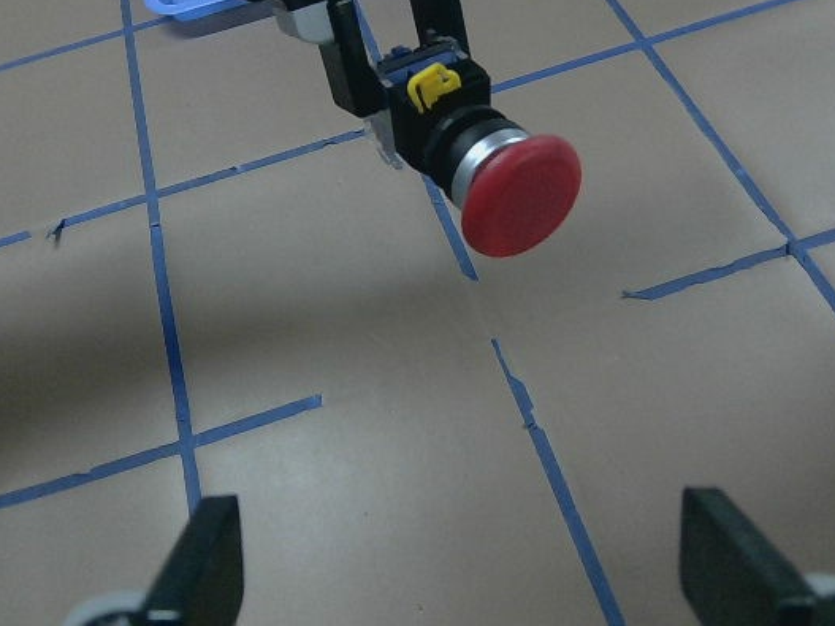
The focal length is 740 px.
which direction should the robot hand go, and how much, to face the red cap seen at x=518, y=190 straight on
Answer in inches. Format: JSON Positive means right and down.
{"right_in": 1, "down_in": -3}
What distance along the pointing axis separates the jaws from the red cap seen at x=518, y=190? Answer in inches. Format: JSON
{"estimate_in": 3}
